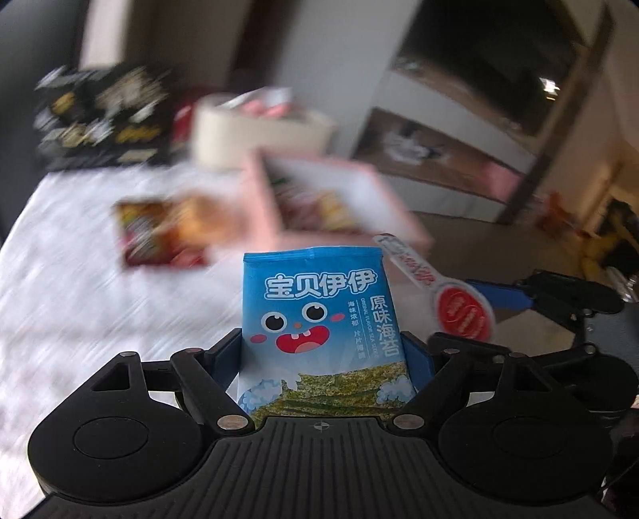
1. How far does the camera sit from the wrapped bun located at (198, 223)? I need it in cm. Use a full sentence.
From where the picture was taken, the wrapped bun located at (198, 223) is about 27.2 centimetres away.
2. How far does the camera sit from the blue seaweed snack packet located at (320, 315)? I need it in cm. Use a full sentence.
From where the picture was taken, the blue seaweed snack packet located at (320, 315) is about 13.4 centimetres away.
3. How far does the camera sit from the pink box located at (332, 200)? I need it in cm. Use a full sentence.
From where the picture was taken, the pink box located at (332, 200) is about 39.3 centimetres away.
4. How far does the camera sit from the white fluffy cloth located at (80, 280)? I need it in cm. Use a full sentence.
From where the picture was taken, the white fluffy cloth located at (80, 280) is about 21.4 centimetres away.
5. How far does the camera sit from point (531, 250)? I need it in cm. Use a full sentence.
From where the picture was taken, point (531, 250) is about 224.9 centimetres away.
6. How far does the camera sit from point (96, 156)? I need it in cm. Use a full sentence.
From where the picture was taken, point (96, 156) is about 31.4 centimetres away.
